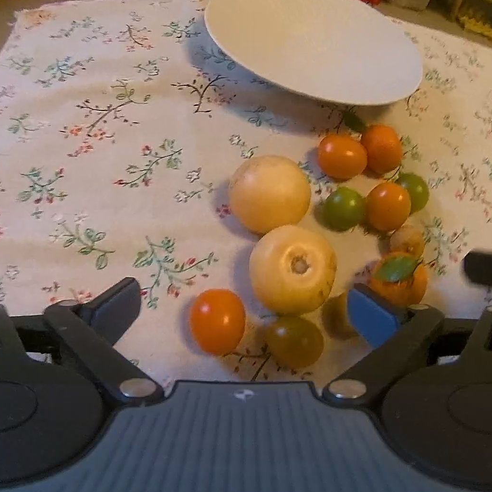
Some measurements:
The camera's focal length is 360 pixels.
Q1. I'm wondering whether the orange tomato at (x=216, y=321) is less wide than 6.3 centimetres.
A1. yep

Q2. What distance is there between the dark green tomato at (x=295, y=340) and the orange tomato at (x=216, y=321)? Round it.
A2. 4 centimetres

Q3. Which object has the greater depth, the orange tomato at (x=216, y=321) or the floral tablecloth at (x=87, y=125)?
A3. the floral tablecloth

Q4. camera to the wide white plate distance pls
Round it.
A4. 34 centimetres

